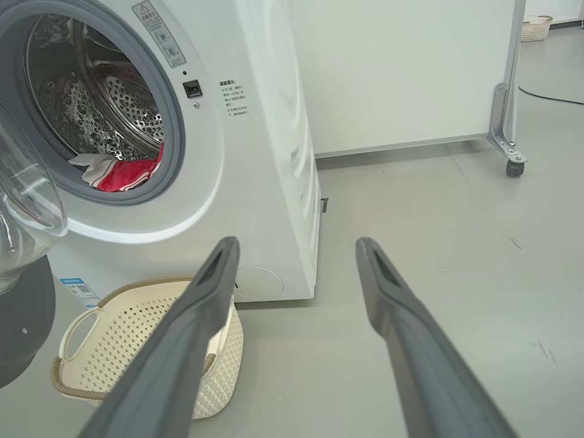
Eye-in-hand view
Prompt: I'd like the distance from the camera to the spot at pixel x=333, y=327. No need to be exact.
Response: In camera coordinates, the spot at pixel x=333, y=327 has a depth of 55 cm.

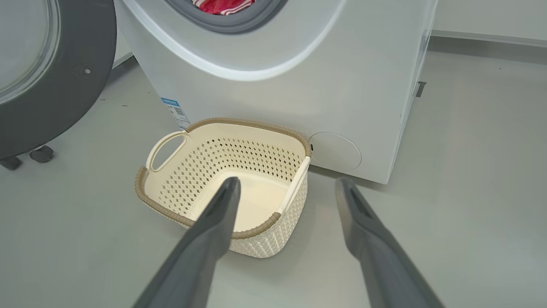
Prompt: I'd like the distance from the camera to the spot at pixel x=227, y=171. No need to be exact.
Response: In camera coordinates, the spot at pixel x=227, y=171 has a depth of 57 cm.

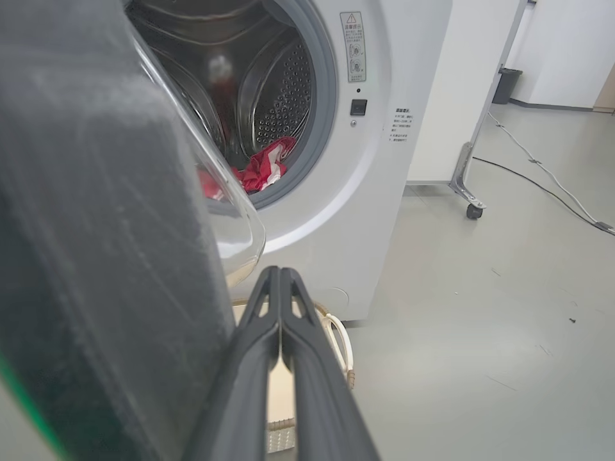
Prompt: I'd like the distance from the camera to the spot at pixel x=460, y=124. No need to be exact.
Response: In camera coordinates, the spot at pixel x=460, y=124 has a depth of 107 cm.

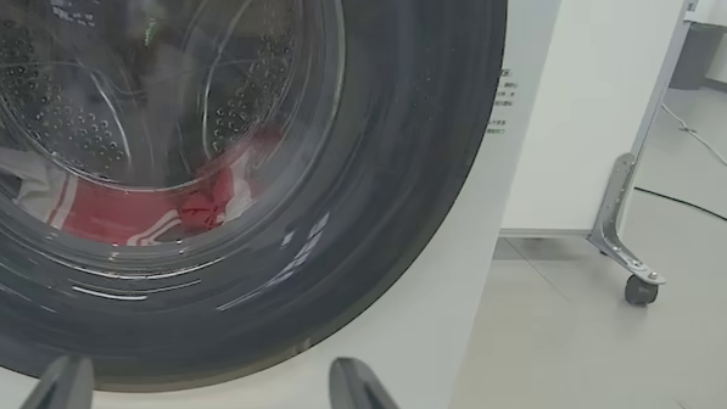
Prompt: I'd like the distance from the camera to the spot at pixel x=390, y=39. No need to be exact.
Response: In camera coordinates, the spot at pixel x=390, y=39 has a depth of 41 cm.

